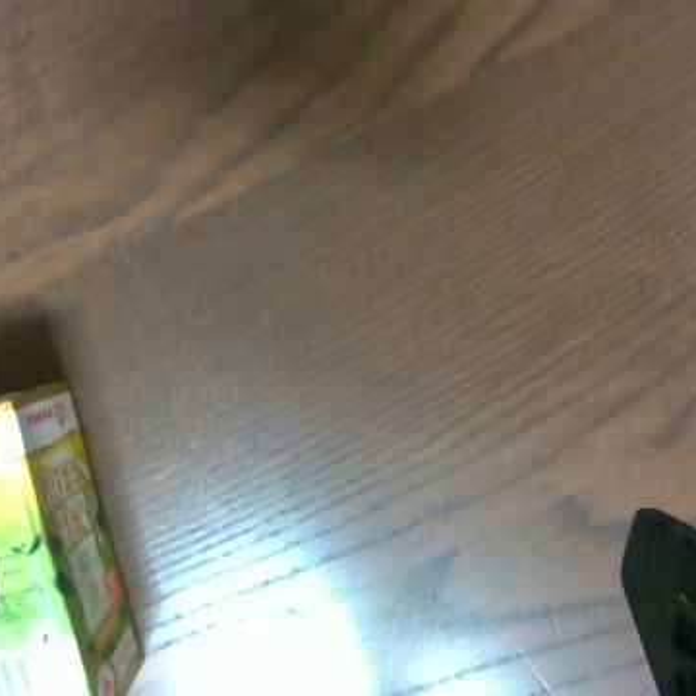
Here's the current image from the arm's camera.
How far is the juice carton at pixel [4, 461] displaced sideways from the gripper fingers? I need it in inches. Looks like 4.1 in left.
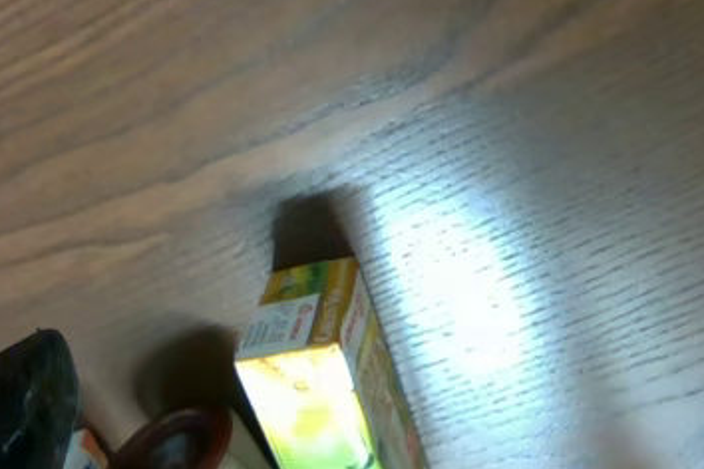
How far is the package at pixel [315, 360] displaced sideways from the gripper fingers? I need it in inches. Looks like 0.9 in left.
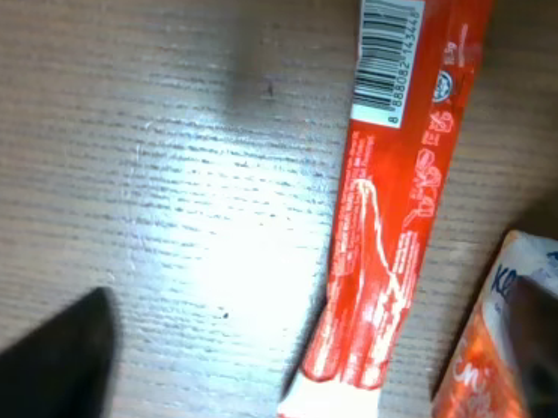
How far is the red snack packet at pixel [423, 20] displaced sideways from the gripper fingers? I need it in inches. Looks like 1.2 in right.
